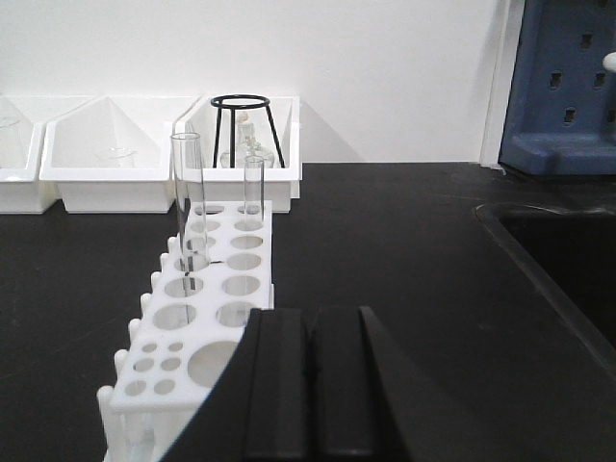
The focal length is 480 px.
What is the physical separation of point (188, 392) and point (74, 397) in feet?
0.552

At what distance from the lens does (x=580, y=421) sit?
321 mm

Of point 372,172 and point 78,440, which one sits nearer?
point 78,440

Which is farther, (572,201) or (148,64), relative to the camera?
(148,64)

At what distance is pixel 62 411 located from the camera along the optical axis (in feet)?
1.069

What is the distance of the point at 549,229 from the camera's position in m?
0.624

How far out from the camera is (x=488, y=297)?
453 mm

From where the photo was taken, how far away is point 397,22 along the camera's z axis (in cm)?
73.1

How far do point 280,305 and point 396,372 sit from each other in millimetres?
360

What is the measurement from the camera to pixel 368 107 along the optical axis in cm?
78.2

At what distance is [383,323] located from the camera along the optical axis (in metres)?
0.415

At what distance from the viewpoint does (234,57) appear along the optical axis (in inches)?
29.38

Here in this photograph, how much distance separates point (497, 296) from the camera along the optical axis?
0.454 m

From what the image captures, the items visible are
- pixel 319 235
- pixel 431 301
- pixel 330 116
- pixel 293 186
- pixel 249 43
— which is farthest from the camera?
pixel 330 116

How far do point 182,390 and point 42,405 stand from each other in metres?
0.175

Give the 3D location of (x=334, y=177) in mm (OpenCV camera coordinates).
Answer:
(41, -60, 752)

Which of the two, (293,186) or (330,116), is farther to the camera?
(330,116)

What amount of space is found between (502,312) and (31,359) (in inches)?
15.52

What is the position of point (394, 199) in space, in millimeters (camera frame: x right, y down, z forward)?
(120, -22, 668)

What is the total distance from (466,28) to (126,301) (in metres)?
0.624

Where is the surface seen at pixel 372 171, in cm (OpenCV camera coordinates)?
(10.5, -7.2, 77.6)

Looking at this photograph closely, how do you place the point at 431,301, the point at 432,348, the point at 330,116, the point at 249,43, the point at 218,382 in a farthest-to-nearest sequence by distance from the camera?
1. the point at 330,116
2. the point at 249,43
3. the point at 431,301
4. the point at 432,348
5. the point at 218,382
